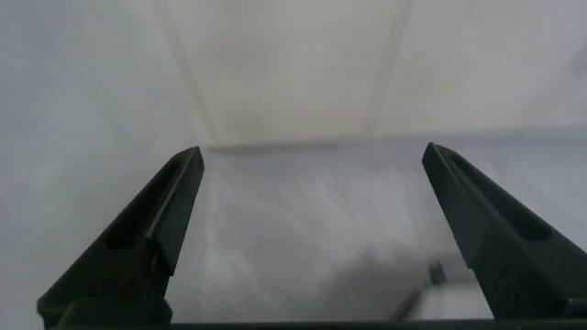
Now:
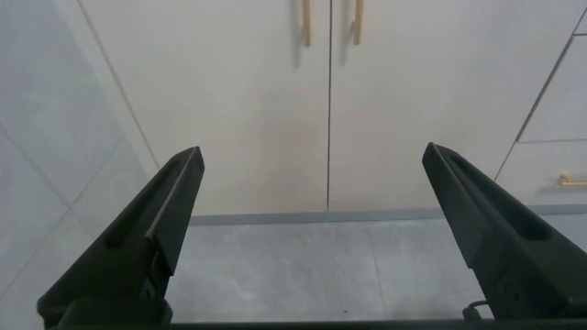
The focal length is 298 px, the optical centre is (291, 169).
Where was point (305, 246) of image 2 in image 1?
[340, 173]
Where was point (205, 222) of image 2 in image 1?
[238, 151]
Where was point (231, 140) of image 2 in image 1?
[286, 73]
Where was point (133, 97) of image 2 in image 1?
[180, 23]
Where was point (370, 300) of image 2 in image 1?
[404, 222]
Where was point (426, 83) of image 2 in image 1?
[511, 15]
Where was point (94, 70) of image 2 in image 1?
out of view
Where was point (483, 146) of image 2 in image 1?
[540, 81]
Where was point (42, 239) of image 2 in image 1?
[128, 192]
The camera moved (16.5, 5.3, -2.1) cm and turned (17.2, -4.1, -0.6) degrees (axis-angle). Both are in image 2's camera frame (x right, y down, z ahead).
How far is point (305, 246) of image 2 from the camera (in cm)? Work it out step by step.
In image 1: (340, 173)
Lens distortion: small
Corrected for the turn = (340, 173) rotated by (-17.2, 4.1, 0.6) degrees = (365, 267)
Disparity in x = 365 - 305 = 60 px
Pixels from centre = 365 - 291 = 74 px
Depth = (focal length * move right - pixels from centre * move ahead) / disparity = (298 * 16.5 - 74 * (-2.1)) / 60 = (4917 - (-155.4)) / 60 = 5072.4 / 60 = 84.5 cm
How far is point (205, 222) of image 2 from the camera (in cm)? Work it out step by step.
In image 1: (238, 151)
Lens distortion: small
Corrected for the turn = (238, 151) rotated by (-17.2, 4.1, 0.6) degrees = (258, 241)
Disparity in x = 258 - 205 = 53 px
Pixels from centre = 258 - 291 = -33 px
Depth = (focal length * move right - pixels from centre * move ahead) / disparity = (298 * 16.5 - (-33) * (-2.1)) / 53 = (4917 - 69.3) / 53 = 4847.7 / 53 = 91.5 cm
